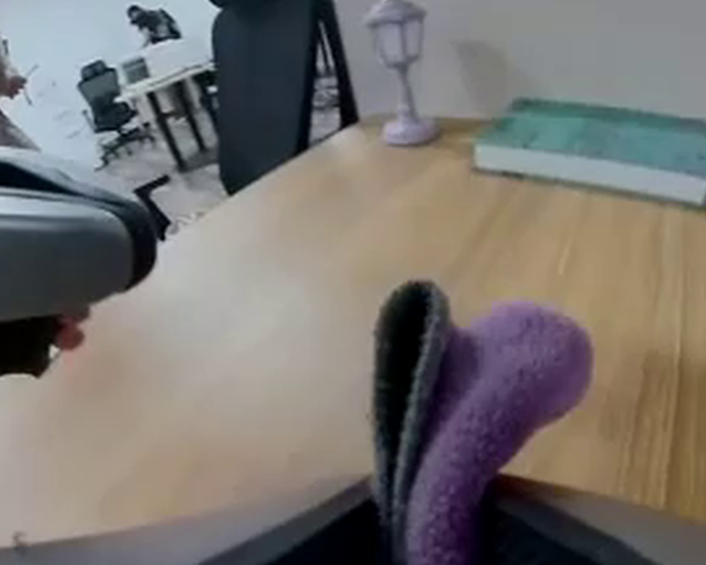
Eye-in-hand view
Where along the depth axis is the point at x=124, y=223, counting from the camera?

9.6 cm

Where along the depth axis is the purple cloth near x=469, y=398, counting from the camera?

8.8 cm

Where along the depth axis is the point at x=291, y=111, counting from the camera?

69.7 cm

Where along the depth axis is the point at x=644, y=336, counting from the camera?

19.7 cm

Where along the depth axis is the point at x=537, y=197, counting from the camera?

34.3 cm

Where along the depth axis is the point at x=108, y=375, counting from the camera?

28.8 cm

